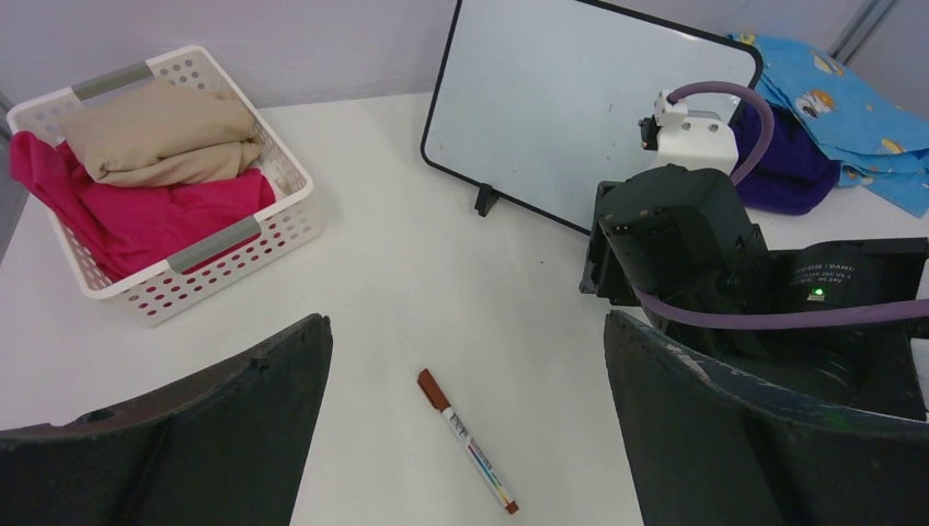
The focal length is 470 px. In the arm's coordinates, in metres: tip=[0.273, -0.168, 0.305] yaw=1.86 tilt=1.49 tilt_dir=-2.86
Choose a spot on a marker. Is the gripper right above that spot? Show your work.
Marker: at (466, 442)
Going straight down, the gripper lands at: (455, 487)
Gap right in the picture: about 0.008 m
Gap up in the picture: about 0.035 m
Picture right, in the arm's axes = (cos(yaw), sin(yaw)) = (cos(1.86), sin(1.86)) = (-0.285, 0.958)
Picture up, in the arm's axes = (-sin(yaw), cos(yaw)) = (-0.958, -0.285)
Move = gap right * picture right + gap up * picture up = 0.008 * (-0.285, 0.958) + 0.035 * (-0.958, -0.285) = (-0.036, -0.002) m
Goal = tip + move = (0.273, -0.168) + (-0.036, -0.002) = (0.237, -0.170) m
Distance to move = sqrt((-0.036)^2 + (-0.002)^2) = 0.036 m
Lined up (within 0.02 m)? 0.036 >= 0.02, so no
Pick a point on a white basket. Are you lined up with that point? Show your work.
White basket: at (219, 274)
Going straight down, the gripper lands at: (455, 487)
Gap right in the picture: about -0.232 m
Gap up in the picture: about 0.185 m
Picture right, in the arm's axes = (cos(yaw), sin(yaw)) = (cos(1.86), sin(1.86)) = (-0.285, 0.958)
Picture up, in the arm's axes = (-sin(yaw), cos(yaw)) = (-0.958, -0.285)
Move = gap right * picture right + gap up * picture up = -0.232 * (-0.285, 0.958) + 0.185 * (-0.958, -0.285) = (-0.111, -0.275) m
Goal = tip + move = (0.273, -0.168) + (-0.111, -0.275) = (0.162, -0.443) m
Distance to move = sqrt((-0.111)^2 + (-0.275)^2) = 0.297 m
Lined up (within 0.02 m)? 0.297 >= 0.02, so no
